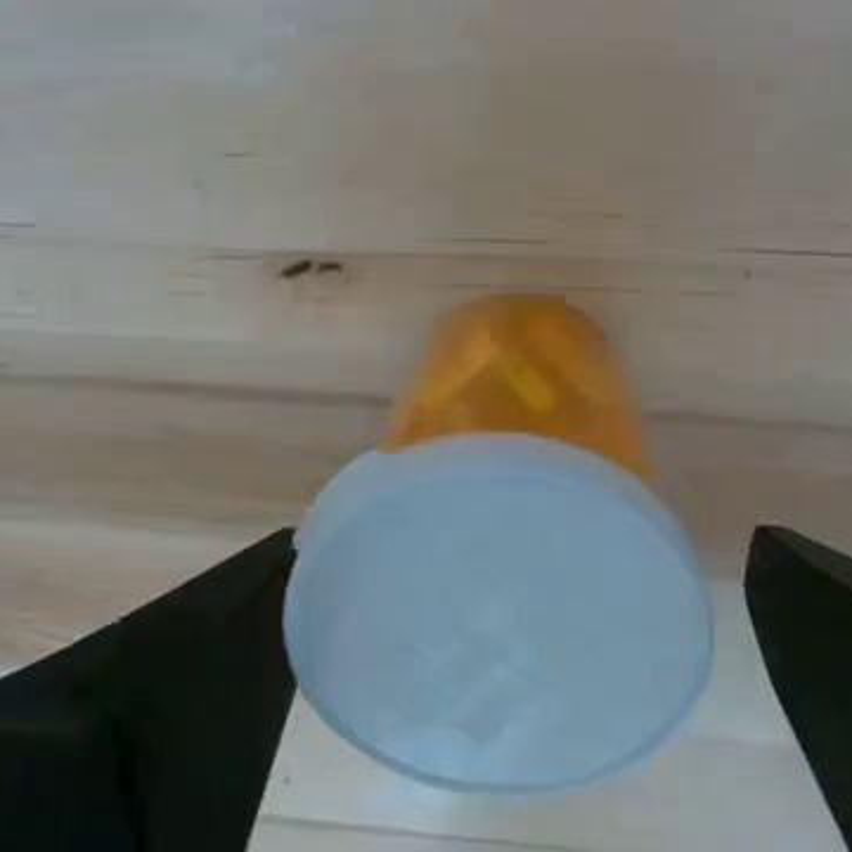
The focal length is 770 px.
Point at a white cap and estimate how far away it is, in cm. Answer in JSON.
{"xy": [500, 609], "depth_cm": 7.7}
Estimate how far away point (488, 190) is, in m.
0.123
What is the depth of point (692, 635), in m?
0.077
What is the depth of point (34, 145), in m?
0.128
